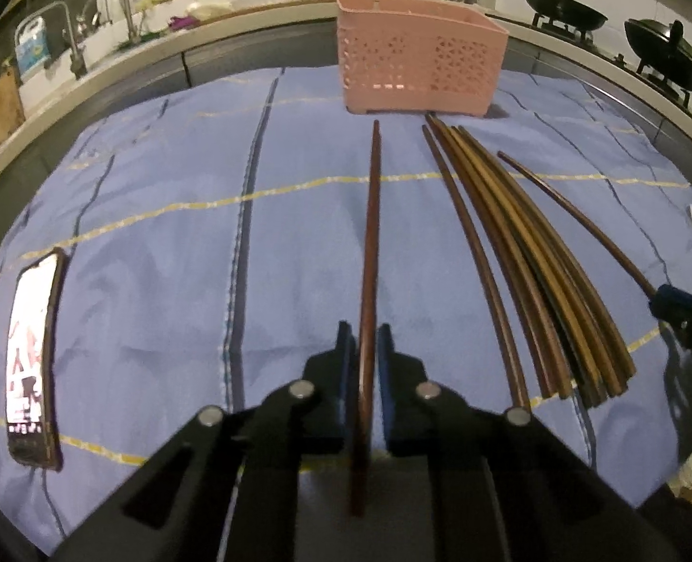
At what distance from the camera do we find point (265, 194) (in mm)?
178

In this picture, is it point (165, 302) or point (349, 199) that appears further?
point (349, 199)

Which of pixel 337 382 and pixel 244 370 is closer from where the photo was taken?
pixel 337 382

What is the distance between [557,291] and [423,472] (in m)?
0.119

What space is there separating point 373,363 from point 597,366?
0.410 ft

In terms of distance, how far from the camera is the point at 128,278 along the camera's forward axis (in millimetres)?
143

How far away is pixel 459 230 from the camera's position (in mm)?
161

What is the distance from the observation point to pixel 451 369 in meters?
0.118

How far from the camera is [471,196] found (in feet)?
0.579

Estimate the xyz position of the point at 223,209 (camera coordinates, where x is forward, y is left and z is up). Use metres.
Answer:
(0.172, 0.079, 0.045)

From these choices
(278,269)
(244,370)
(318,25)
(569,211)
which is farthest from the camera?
(318,25)

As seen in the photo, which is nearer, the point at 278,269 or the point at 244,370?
the point at 244,370

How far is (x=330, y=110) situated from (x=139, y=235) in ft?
0.669

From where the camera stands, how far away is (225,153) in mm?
207

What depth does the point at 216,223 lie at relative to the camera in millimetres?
165

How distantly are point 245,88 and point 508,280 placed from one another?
36.7 centimetres

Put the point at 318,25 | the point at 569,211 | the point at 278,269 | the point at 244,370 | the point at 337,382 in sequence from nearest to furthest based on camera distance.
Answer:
the point at 337,382
the point at 244,370
the point at 278,269
the point at 569,211
the point at 318,25

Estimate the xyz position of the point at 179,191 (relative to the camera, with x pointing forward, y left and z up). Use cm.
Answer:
(18.2, 12.3, 6.3)

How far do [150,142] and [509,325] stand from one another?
345 mm

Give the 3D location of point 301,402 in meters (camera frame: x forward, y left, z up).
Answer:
(0.076, 0.012, -0.033)

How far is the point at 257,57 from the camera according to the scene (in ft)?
1.612

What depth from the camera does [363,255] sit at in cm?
15.1

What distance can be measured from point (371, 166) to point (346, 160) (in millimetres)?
19
